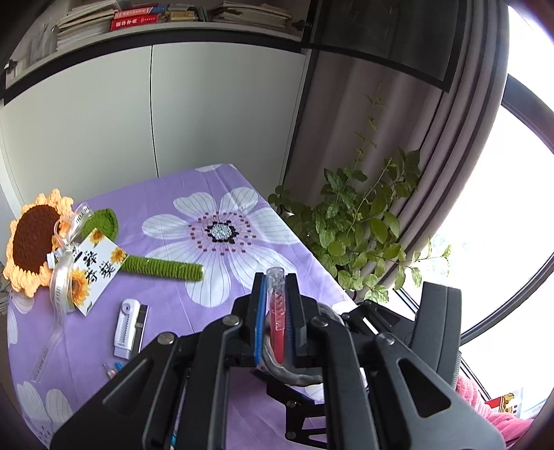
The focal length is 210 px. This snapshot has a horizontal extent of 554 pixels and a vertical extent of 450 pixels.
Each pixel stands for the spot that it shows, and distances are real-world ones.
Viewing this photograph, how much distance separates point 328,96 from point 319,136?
0.17m

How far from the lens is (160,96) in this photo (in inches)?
17.52

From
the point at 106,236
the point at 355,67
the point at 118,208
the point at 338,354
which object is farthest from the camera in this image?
the point at 355,67

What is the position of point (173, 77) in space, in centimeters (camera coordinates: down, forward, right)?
(-41.0, 42.9, -28.8)

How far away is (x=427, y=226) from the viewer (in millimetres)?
554

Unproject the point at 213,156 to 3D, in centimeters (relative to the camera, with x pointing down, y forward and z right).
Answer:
(-24.5, 69.3, -22.8)

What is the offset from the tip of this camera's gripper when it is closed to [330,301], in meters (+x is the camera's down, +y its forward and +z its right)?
(0.071, 0.149, 0.073)

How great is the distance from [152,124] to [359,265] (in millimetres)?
753

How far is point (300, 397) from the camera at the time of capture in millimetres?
123

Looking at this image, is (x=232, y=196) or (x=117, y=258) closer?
(x=117, y=258)

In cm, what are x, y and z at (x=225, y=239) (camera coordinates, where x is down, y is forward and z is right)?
(2.1, 33.0, -8.3)

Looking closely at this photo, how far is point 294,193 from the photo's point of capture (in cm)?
104.3

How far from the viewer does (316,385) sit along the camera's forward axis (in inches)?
7.53

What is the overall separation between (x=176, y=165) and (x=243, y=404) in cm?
67.7

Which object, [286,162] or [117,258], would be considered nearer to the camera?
[117,258]

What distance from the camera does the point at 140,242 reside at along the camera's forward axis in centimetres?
28.8

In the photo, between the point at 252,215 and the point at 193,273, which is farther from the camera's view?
the point at 252,215

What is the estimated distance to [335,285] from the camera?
301mm

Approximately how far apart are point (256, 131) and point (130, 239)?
1.957ft

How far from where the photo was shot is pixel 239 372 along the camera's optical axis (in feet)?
0.63

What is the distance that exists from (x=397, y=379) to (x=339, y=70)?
33.63 inches

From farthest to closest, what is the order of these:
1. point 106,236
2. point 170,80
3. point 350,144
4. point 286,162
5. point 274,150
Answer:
point 286,162 → point 274,150 → point 350,144 → point 170,80 → point 106,236

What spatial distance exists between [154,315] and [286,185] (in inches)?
36.61

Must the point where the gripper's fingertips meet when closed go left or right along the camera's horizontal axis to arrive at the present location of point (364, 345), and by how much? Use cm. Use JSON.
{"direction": "right", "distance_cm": 3.4}

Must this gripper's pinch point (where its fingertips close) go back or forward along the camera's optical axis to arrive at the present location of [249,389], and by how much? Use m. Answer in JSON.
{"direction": "forward", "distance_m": 0.049}

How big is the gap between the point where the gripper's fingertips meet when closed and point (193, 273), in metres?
0.17

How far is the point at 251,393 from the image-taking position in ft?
0.58
